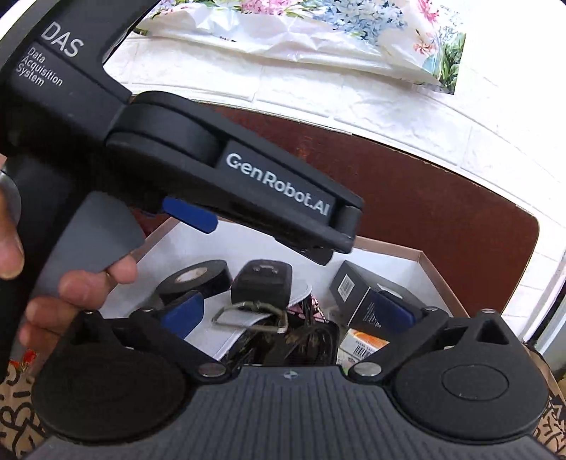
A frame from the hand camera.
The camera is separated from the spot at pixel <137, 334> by 2.8 inches.
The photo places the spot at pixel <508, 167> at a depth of 12.1 inches.
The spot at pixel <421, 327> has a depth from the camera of 3.0 inches.
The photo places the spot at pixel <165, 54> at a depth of 11.2 inches.
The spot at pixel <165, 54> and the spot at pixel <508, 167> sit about 21.6 inches from each other.
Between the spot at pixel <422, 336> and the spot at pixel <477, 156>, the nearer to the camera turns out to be the spot at pixel <422, 336>.
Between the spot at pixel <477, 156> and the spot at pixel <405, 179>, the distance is 5.7 inches.
